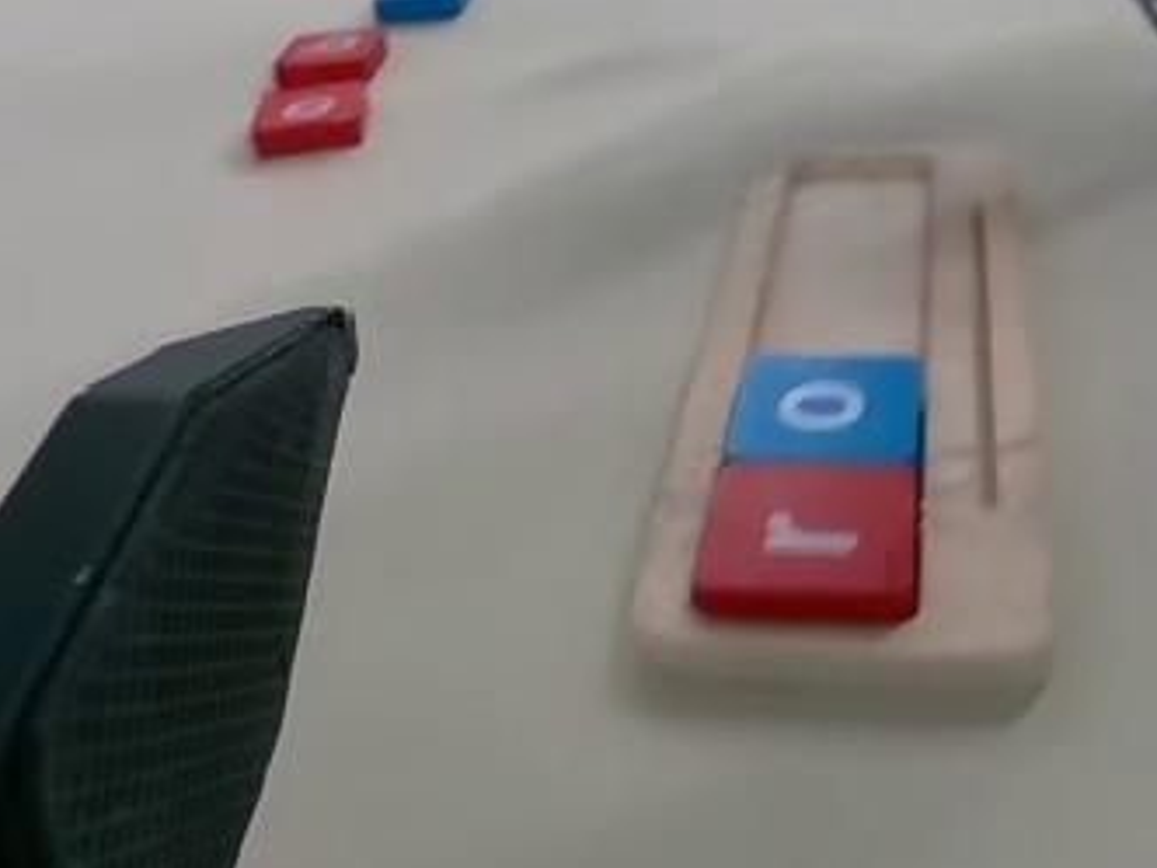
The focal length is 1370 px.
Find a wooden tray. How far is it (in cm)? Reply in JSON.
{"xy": [862, 252], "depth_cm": 27.6}
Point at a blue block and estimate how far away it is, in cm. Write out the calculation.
Position in the image: (806, 409)
Edges: (738, 406), (922, 411)
Size in the image = √((922 - 738)² + (411 - 406)²) = 184 px
Physical size ≈ 3.0 cm
Depth = focal length × physical size / size in the image = 1370 × 3.0 / 184 = 22.3 cm
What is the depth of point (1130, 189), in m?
0.297
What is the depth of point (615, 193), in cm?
32.2
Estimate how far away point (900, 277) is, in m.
0.266
